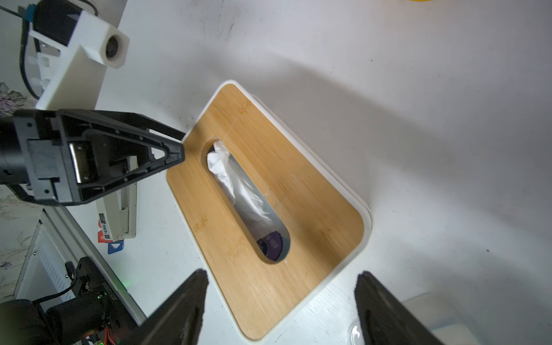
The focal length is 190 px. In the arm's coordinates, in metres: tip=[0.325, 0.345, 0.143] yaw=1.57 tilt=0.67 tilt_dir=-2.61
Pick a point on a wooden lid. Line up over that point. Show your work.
Wooden lid: pixel (298, 209)
Spot straight below the gripper: (303, 252)
Gap right in the image ~ -0.004 m
Gap up in the image ~ 0.029 m
Image right, in the arm's axes = (cos(yaw), sin(yaw)) = (cos(1.57), sin(1.57)) = (0.001, 1.000)
Image up, in the arm's axes = (-sin(yaw), cos(yaw)) = (-1.000, 0.001)
Move = gap right * image right + gap up * image up = -0.004 * (0.001, 1.000) + 0.029 * (-1.000, 0.001) = (-0.029, -0.004) m
New position = tip + move = (0.325, 0.345) + (-0.029, -0.004) = (0.296, 0.341) m
Length of the move = sqrt((-0.029)**2 + (-0.004)**2) = 0.029 m
Lined up to begin with (within 0.02 m)? 0.029 >= 0.02, so no
